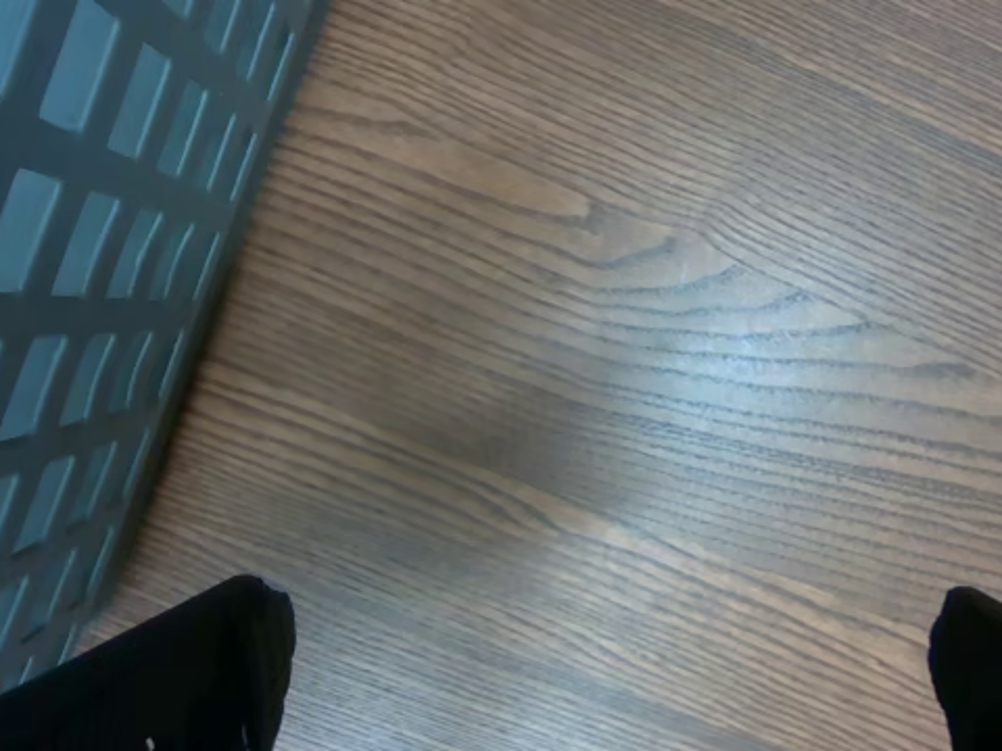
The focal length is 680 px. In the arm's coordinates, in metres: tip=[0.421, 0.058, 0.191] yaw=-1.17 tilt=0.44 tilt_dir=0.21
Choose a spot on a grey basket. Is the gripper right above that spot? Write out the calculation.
Grey basket: at (113, 97)
Where the gripper would land: (561, 443)
Gap right in the picture ≈ -0.105 m
Gap up in the picture ≈ 0.093 m
Picture right, in the arm's axes = (cos(yaw), sin(yaw)) = (cos(-1.17), sin(-1.17)) = (0.390, -0.921)
Picture up, in the arm's axes = (-sin(yaw), cos(yaw)) = (0.921, 0.390)
Move = gap right × picture right + gap up × picture up = -0.105 × (0.390, -0.921) + 0.093 × (0.921, 0.390) = (0.045, 0.133) m
Goal = tip + move = (0.421, 0.058) + (0.045, 0.133) = (0.466, 0.191) m
Distance to move = √(0.045² + 0.133²) = 0.140 m
Lined up (within 0.02 m)? 0.140 ≥ 0.02, so no
